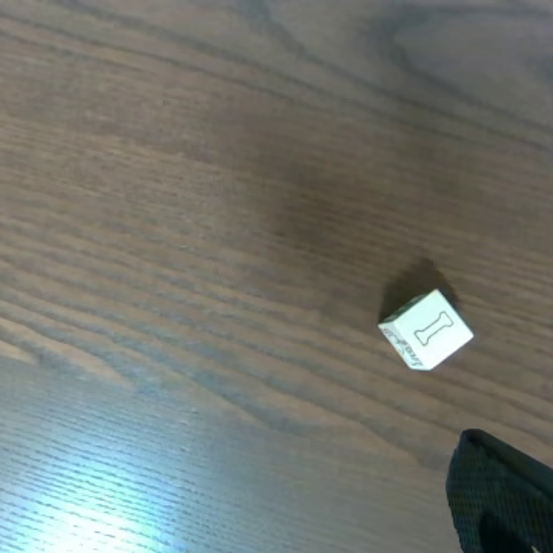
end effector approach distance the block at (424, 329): 14.5 cm
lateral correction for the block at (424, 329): right
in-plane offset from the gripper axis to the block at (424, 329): 10.6 cm right and 6.3 cm down
